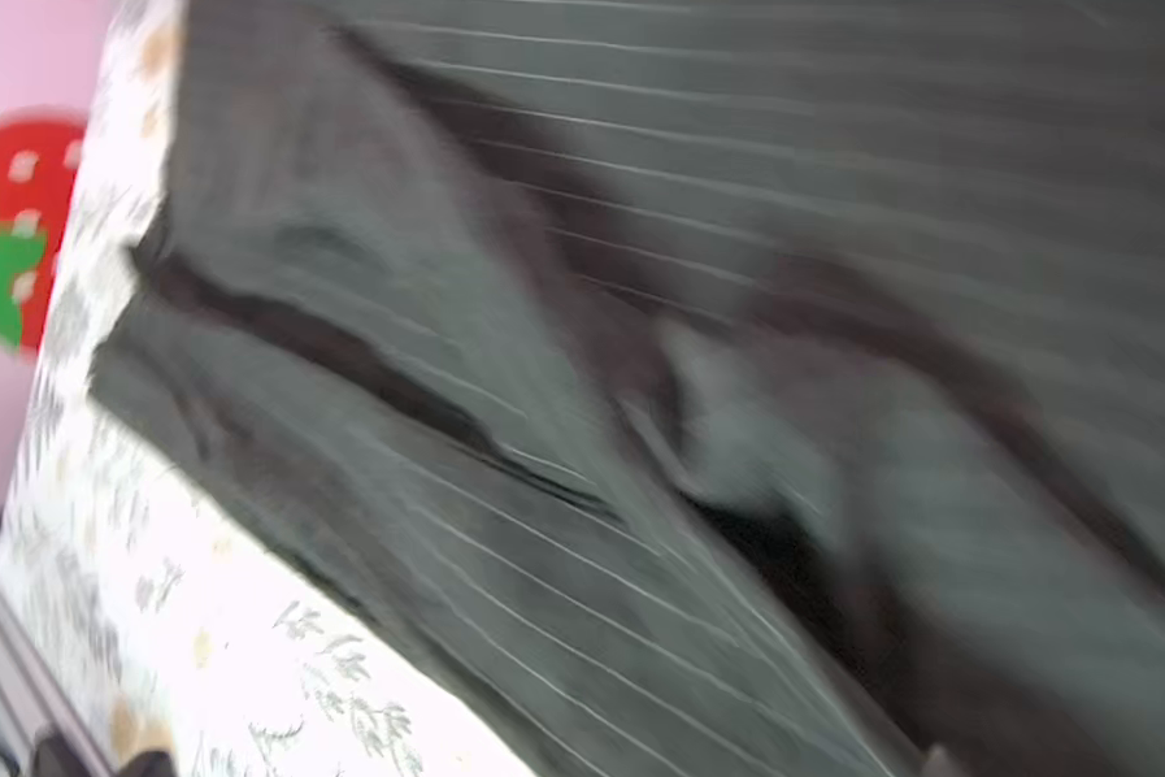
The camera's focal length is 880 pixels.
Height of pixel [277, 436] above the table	0.017 m
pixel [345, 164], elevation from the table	0.019 m
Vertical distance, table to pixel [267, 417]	0.018 m
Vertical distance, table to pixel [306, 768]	0.000 m
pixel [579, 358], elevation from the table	0.025 m
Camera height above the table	0.226 m
